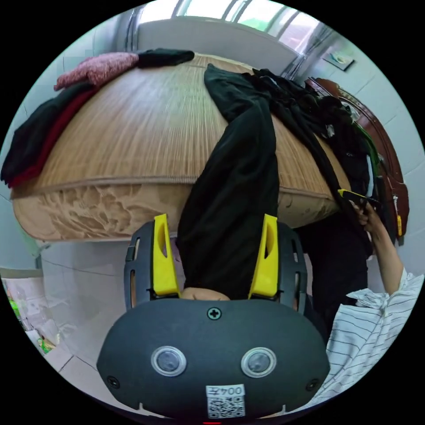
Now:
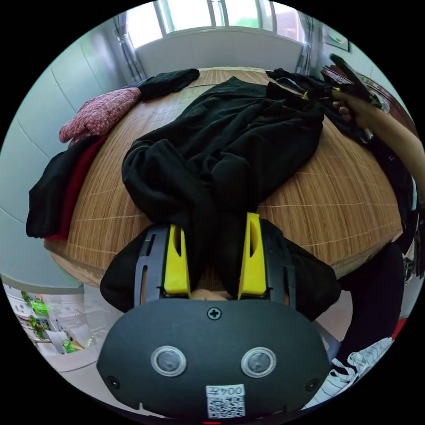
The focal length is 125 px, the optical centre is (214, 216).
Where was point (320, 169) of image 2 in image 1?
[282, 136]
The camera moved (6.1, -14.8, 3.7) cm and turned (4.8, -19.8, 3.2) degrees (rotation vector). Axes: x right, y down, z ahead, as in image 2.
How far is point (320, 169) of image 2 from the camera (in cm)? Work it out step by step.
Same point in image 1: (282, 136)
Lens distortion: too large to triangulate
Estimated depth ≈ 22.7 cm
